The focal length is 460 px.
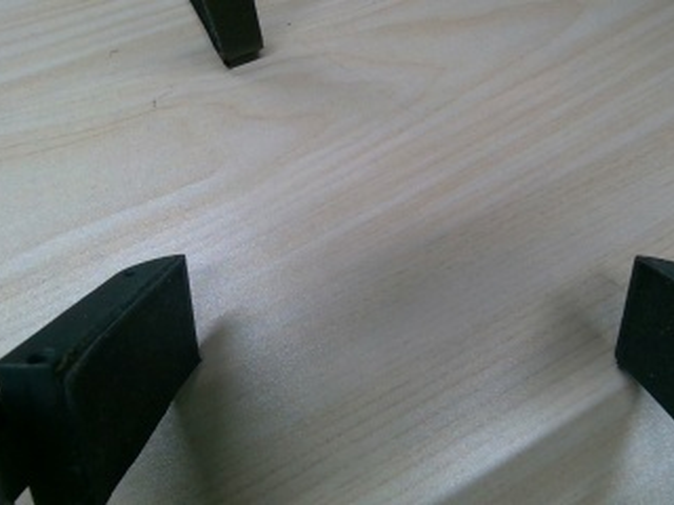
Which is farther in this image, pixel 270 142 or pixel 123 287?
pixel 270 142

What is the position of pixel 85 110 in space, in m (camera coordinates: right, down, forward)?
(-0.072, -0.041, 0.135)

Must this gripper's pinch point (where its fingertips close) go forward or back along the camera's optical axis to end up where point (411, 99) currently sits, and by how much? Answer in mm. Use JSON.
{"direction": "forward", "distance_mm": 18}

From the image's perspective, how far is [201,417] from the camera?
0.316ft

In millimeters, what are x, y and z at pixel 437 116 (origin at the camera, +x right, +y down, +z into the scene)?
(28, -38, 128)

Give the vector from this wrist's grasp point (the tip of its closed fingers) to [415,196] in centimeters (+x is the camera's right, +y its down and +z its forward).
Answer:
(0.3, -2.2, 0.4)

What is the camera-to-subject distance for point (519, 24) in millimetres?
142

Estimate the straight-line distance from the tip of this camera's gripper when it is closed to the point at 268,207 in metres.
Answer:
0.04

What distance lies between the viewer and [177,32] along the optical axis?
148 millimetres

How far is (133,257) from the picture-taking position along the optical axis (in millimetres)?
113

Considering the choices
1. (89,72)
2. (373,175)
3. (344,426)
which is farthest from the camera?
(89,72)

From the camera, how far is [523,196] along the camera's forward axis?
4.52 inches

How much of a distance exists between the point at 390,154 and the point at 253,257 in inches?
1.79

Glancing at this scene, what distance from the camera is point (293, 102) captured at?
0.435 feet

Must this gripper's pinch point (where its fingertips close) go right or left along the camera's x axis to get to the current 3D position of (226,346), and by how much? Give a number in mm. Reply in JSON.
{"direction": "left", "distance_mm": 41}

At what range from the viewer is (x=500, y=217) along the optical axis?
11.2 cm

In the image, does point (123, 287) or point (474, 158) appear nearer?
point (123, 287)

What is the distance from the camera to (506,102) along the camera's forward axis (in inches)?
5.07

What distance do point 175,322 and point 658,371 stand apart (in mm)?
83

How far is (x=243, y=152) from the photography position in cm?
12.5

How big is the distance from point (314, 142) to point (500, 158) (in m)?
0.05

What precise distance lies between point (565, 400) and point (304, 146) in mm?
89

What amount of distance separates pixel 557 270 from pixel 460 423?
4.3cm

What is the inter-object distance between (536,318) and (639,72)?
0.09m

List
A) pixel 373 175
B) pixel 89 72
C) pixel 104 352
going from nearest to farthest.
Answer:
pixel 104 352, pixel 373 175, pixel 89 72

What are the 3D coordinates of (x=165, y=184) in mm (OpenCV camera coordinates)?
(-45, -18, 122)

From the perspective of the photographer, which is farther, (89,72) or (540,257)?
(89,72)
